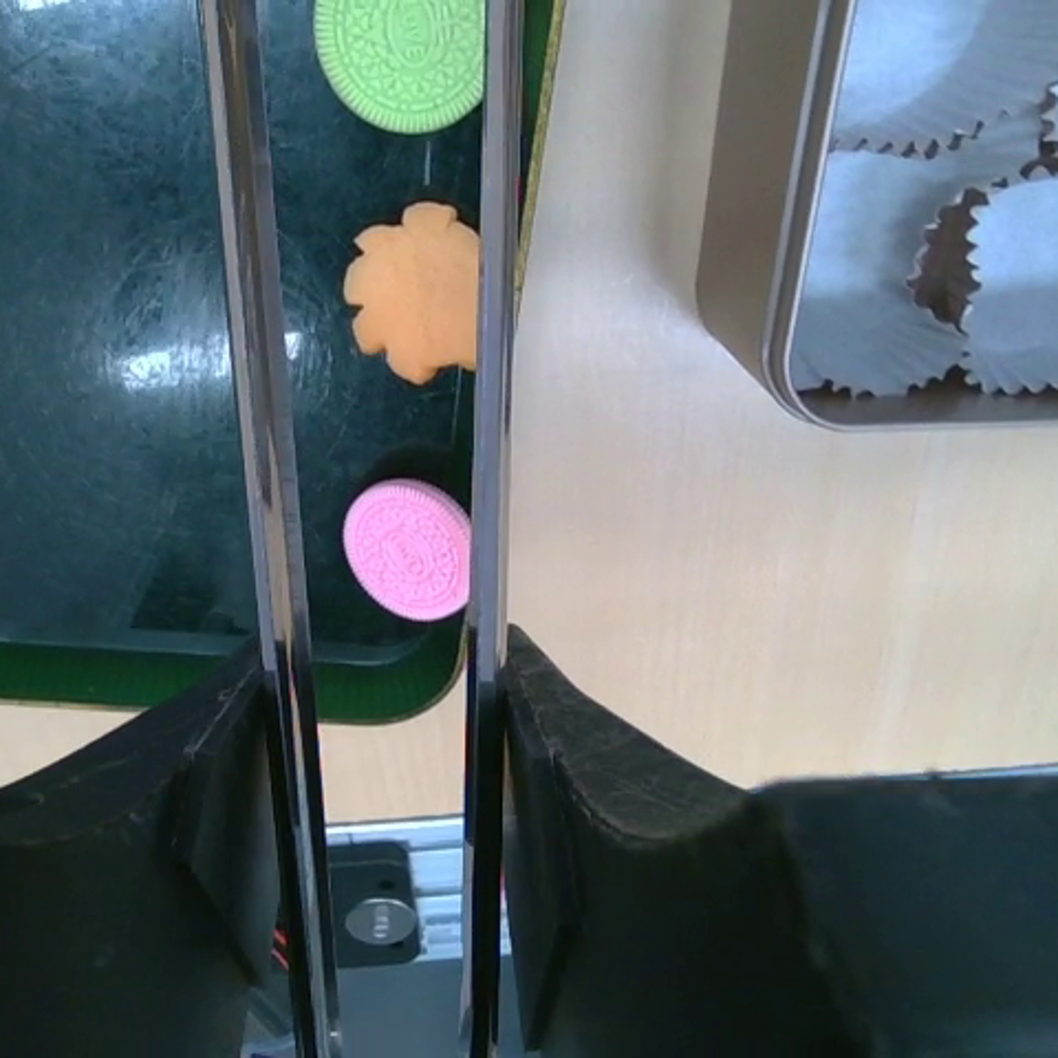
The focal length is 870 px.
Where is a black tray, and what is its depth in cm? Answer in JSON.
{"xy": [47, 331], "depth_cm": 23.5}
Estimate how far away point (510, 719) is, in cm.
10.1
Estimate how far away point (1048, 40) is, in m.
0.183
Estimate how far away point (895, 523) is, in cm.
27.7
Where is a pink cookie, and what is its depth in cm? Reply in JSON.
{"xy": [411, 547], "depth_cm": 25.3}
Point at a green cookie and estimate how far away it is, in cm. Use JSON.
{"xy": [411, 56], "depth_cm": 19.4}
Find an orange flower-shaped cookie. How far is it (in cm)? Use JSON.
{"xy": [417, 287], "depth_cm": 21.4}
